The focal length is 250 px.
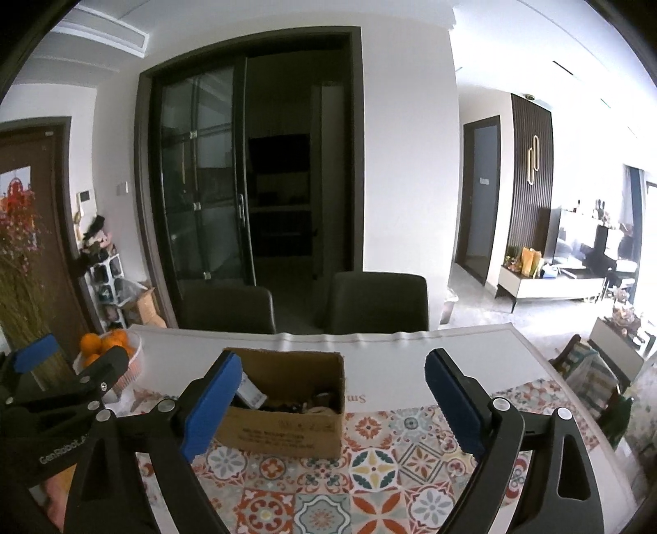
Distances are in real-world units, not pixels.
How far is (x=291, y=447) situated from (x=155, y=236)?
71.28 inches

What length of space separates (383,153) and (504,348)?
116.2 centimetres

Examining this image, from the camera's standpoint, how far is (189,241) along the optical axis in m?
1.60

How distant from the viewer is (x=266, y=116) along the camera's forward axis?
2.55 metres

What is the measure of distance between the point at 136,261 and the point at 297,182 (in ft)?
7.12

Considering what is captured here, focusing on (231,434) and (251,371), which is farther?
(251,371)

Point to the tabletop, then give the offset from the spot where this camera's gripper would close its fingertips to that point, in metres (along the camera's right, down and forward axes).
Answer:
(472,357), offset (0.401, 0.178, 0.494)

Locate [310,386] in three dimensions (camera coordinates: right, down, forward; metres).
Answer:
(-0.045, 0.209, 0.483)

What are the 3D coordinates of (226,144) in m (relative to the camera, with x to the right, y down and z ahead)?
(-0.674, -0.879, 1.338)

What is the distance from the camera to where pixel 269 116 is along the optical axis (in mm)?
2545

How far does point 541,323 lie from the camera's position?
1906 mm

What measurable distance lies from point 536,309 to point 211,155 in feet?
11.11

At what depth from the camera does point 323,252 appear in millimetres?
1750

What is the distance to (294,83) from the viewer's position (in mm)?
1968

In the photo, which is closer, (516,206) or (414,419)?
(414,419)

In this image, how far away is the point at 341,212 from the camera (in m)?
1.63

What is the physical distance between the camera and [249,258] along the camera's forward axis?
1631 millimetres

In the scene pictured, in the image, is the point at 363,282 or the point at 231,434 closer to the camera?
the point at 231,434
